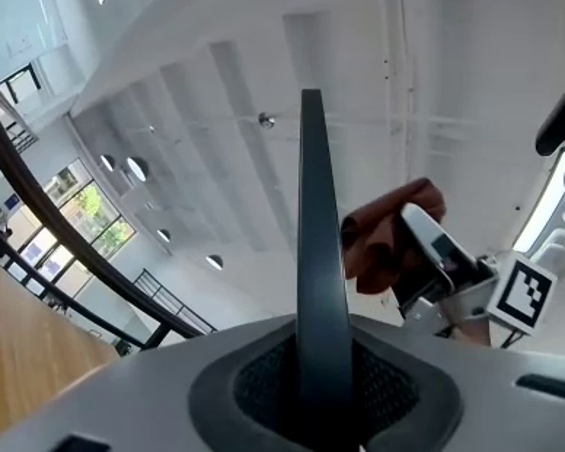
The camera is separated from the spot at pixel column 313, row 60 by 2.1 m.
The distance of the spot at pixel column 377, row 127 from the spot at pixel column 342, row 73 is about 0.7 m.
Out of the spot at pixel column 342, row 73 and the spot at pixel column 198, row 18, closest to the camera is the spot at pixel column 342, row 73.
The distance from the camera to the spot at pixel column 329, row 85 is 2.2 m.
Measured from the camera, the farther of the spot at pixel column 377, row 127 and the spot at pixel column 370, row 18 is the spot at pixel column 377, row 127.
